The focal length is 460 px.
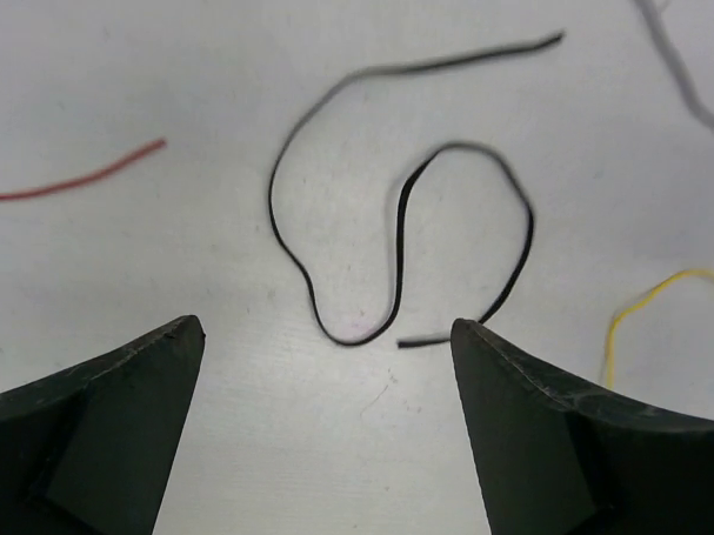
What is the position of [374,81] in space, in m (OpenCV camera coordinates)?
(0.012, -0.127, 0.319)

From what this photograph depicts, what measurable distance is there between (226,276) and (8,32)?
190 millimetres

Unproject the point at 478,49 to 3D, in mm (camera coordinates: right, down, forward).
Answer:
(87, -156, 335)

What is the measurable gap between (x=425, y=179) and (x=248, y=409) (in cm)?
20.6

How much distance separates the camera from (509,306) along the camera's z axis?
361mm

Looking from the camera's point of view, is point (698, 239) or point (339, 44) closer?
point (339, 44)

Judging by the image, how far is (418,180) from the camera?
333mm

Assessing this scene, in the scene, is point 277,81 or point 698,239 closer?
point 277,81

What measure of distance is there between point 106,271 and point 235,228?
86mm

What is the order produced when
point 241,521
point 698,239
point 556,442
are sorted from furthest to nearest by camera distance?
point 698,239 > point 241,521 > point 556,442

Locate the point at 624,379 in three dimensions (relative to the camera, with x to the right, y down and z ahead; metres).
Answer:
(0.227, 0.095, 0.395)

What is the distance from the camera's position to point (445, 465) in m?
0.361

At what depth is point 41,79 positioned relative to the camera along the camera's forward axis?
270 millimetres

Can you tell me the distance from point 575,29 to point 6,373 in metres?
0.462

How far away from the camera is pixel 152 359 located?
0.371 ft

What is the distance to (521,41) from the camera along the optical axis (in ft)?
1.122

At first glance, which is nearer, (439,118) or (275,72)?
(275,72)

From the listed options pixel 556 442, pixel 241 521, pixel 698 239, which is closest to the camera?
pixel 556 442

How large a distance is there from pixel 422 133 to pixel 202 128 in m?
0.150

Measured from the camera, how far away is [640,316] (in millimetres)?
392

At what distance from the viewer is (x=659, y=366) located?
402 mm

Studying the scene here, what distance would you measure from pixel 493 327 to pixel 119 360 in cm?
30.4

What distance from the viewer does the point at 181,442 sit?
0.311 metres
